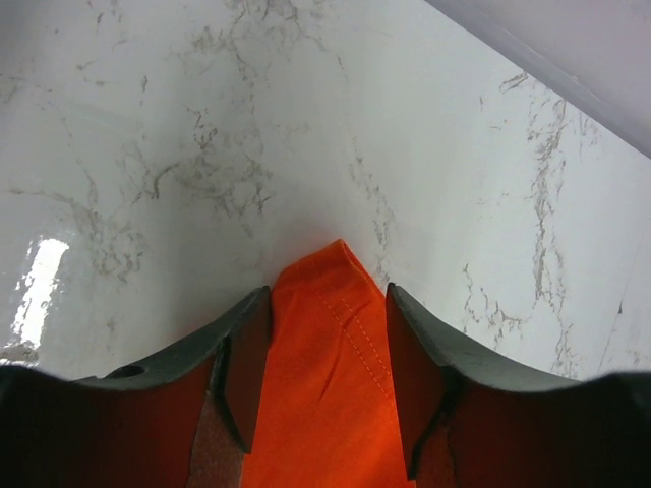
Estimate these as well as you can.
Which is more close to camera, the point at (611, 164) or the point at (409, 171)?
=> the point at (409, 171)
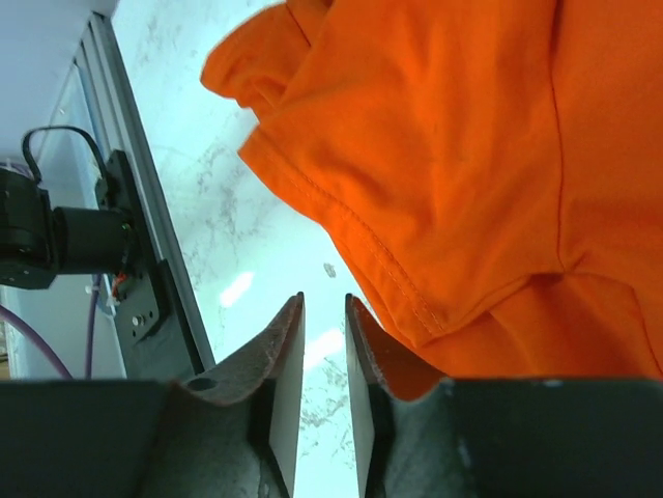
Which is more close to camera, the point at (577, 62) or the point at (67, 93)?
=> the point at (577, 62)
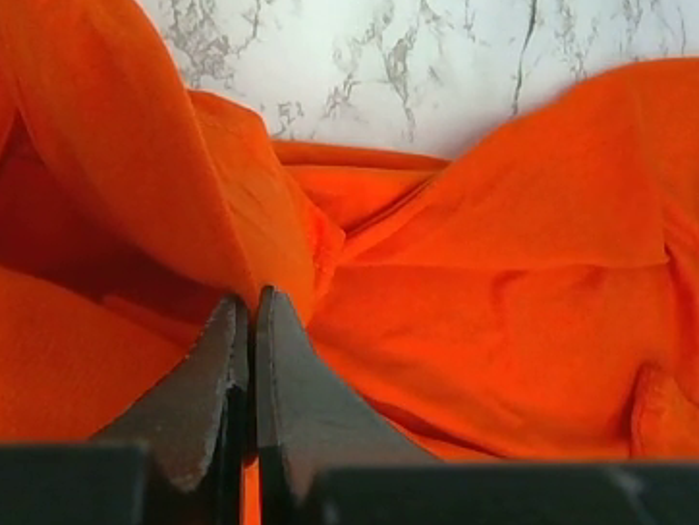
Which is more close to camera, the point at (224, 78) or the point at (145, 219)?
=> the point at (145, 219)
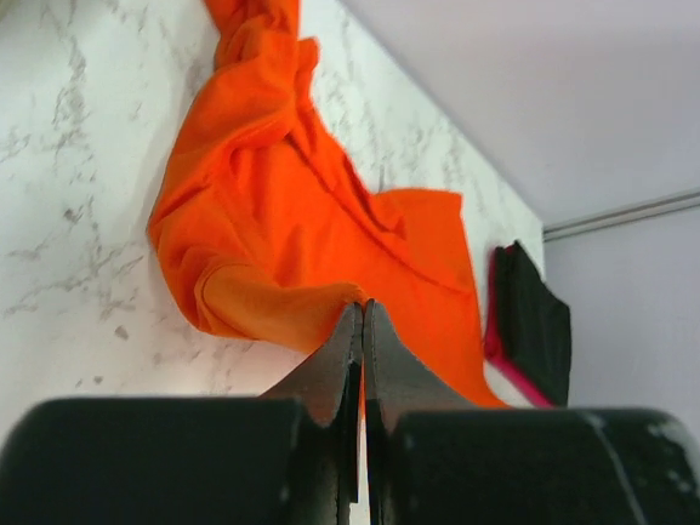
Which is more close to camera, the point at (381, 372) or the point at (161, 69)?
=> the point at (381, 372)
